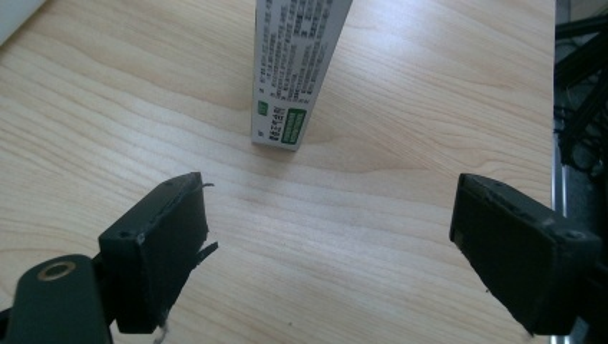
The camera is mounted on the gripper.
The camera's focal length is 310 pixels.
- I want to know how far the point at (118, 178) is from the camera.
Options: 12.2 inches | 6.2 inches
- 6.2 inches
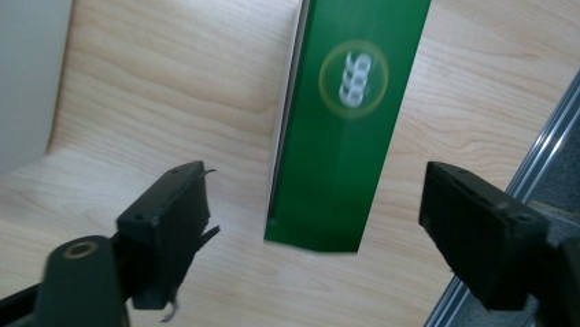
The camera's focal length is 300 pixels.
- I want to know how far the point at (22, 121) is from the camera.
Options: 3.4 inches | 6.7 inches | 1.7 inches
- 6.7 inches
